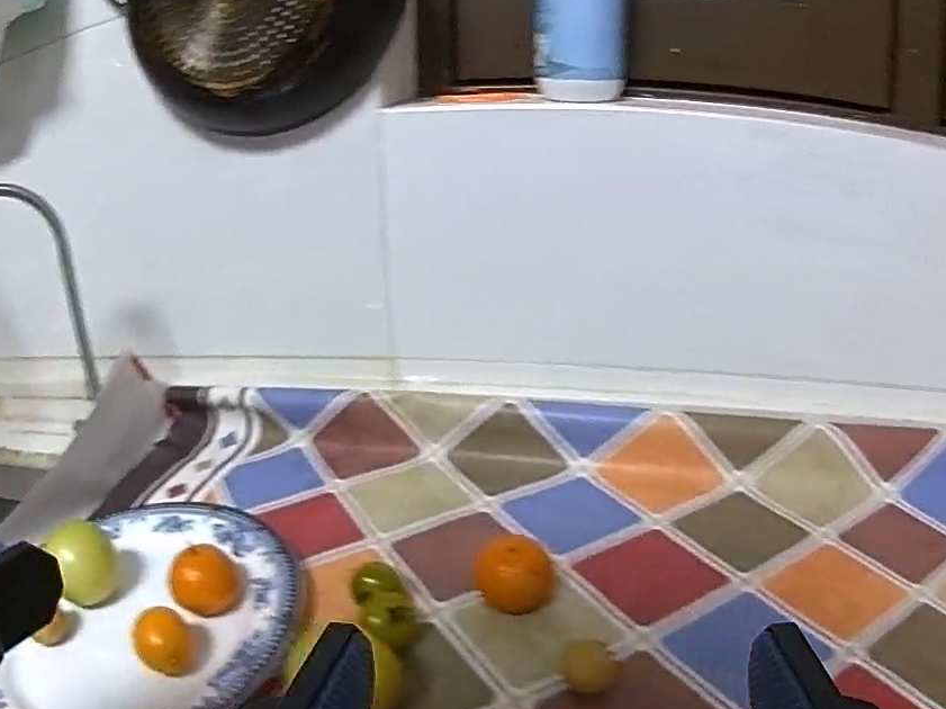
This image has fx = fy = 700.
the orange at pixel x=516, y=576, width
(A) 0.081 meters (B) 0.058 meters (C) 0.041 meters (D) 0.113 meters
(C) 0.041 meters
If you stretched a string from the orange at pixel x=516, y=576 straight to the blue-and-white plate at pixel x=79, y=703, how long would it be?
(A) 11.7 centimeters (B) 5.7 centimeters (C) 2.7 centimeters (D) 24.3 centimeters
(D) 24.3 centimeters
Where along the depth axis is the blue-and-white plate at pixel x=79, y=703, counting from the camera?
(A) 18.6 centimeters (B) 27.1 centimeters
(B) 27.1 centimeters
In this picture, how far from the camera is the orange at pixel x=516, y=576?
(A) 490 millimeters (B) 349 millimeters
(B) 349 millimeters
